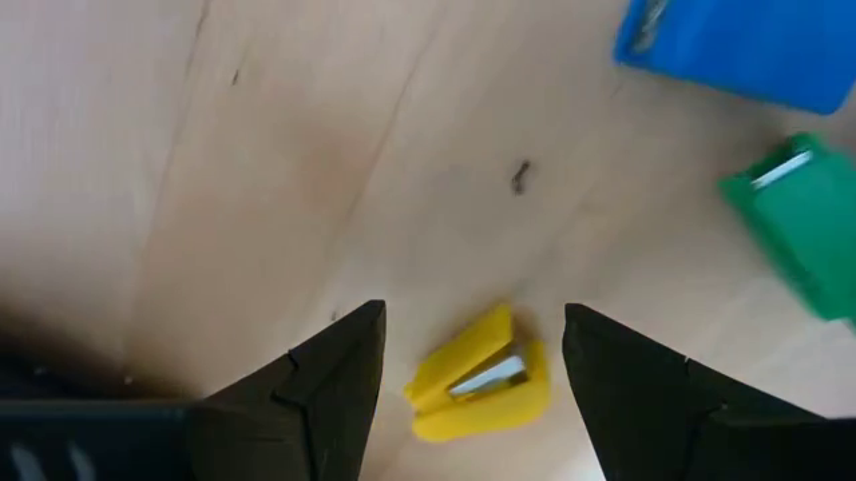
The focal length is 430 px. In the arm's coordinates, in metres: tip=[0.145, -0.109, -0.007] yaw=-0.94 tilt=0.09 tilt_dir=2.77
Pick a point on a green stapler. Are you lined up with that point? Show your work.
Green stapler: at (799, 229)
Going straight down, the gripper lands at: (471, 305)
Offset right in the picture ≈ 0.063 m
Offset up in the picture ≈ 0.029 m
Picture right, in the arm's axes = (cos(yaw), sin(yaw)) = (cos(-0.94), sin(-0.94)) = (0.590, -0.808)
Picture up, in the arm's axes = (-sin(yaw), cos(yaw)) = (0.808, 0.590)
Move = offset right × picture right + offset up × picture up = 0.063 × (0.590, -0.808) + 0.029 × (0.808, 0.590) = (0.061, -0.034) m
New position = tip + move = (0.145, -0.109) + (0.061, -0.034) = (0.206, -0.143) m
Length of the move = √(0.061² + (-0.034)²) = 0.070 m
Lined up (within 0.02 m)? 0.070 ≥ 0.02, so no
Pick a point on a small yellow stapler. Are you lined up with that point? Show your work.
Small yellow stapler: at (478, 378)
Going straight down, the gripper lands at: (471, 305)
Offset right in the picture ≈ 0.002 m
Offset up in the picture ≈ -0.020 m
Picture right, in the arm's axes = (cos(yaw), sin(yaw)) = (cos(-0.94), sin(-0.94)) = (0.590, -0.808)
Picture up, in the arm's axes = (-sin(yaw), cos(yaw)) = (0.808, 0.590)
Move = offset right × picture right + offset up × picture up = 0.002 × (0.590, -0.808) + (-0.020) × (0.808, 0.590) = (-0.015, -0.013) m
New position = tip + move = (0.145, -0.109) + (-0.015, -0.013) = (0.130, -0.122) m
Length of the move = √((-0.015)² + (-0.013)²) = 0.01985 m
Lined up (within 0.02 m)? 0.01985 < 0.02, so yes
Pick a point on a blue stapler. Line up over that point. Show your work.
Blue stapler: at (749, 48)
Going straight down, the gripper lands at: (471, 305)
Offset right in the picture ≈ 0.043 m
Offset up in the picture ≈ 0.063 m
Picture right, in the arm's axes = (cos(yaw), sin(yaw)) = (cos(-0.94), sin(-0.94)) = (0.590, -0.808)
Picture up, in the arm's axes = (-sin(yaw), cos(yaw)) = (0.808, 0.590)
Move = offset right × picture right + offset up × picture up = 0.043 × (0.590, -0.808) + 0.063 × (0.808, 0.590) = (0.076, 0.002) m
New position = tip + move = (0.145, -0.109) + (0.076, 0.002) = (0.221, -0.107) m
Length of the move = √(0.076² + 0.002²) = 0.076 m
Lined up before the move (within 0.02 m)? 0.076 ≥ 0.02, so no
